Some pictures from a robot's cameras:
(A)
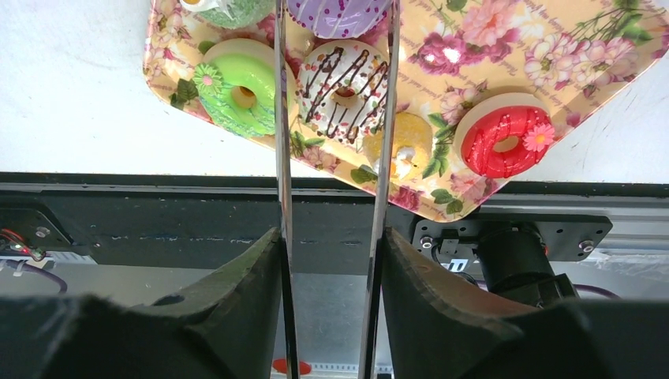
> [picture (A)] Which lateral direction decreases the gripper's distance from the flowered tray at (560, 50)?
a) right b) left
a
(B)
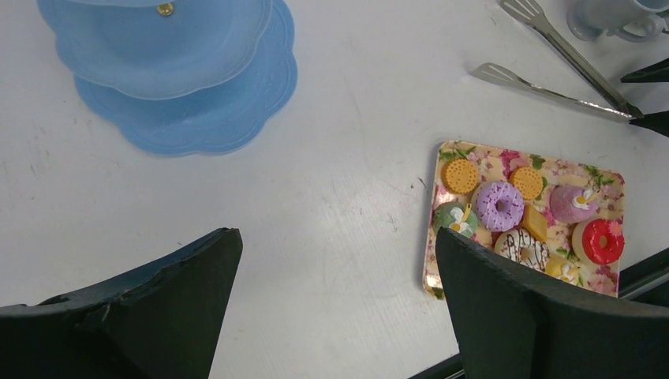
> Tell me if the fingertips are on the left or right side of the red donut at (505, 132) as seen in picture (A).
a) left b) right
a
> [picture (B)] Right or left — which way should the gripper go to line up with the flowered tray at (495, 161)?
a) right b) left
a
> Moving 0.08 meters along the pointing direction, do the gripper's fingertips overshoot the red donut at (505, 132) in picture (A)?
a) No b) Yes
a
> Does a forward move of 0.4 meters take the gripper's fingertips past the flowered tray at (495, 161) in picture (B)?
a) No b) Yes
b
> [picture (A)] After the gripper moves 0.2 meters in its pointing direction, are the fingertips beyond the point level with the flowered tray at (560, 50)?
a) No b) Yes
b
